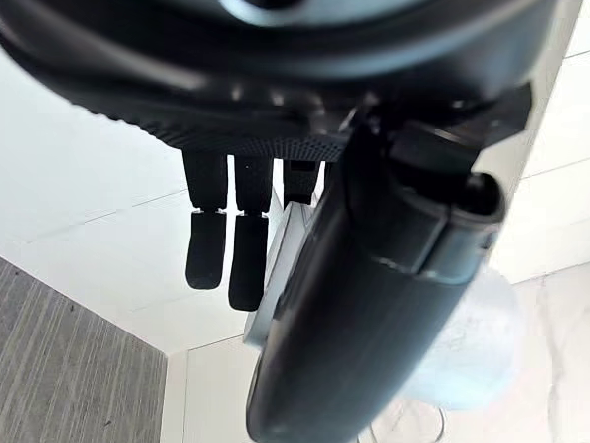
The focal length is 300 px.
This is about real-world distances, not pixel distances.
As the crow flies, the spot at pixel (367, 408) to the spot at pixel (353, 282) is 1.5 in.
From the lens, the spot at pixel (367, 408) is about 2.8 in away.
The picture puts the spot at pixel (274, 426) at a depth of 3.2 in.
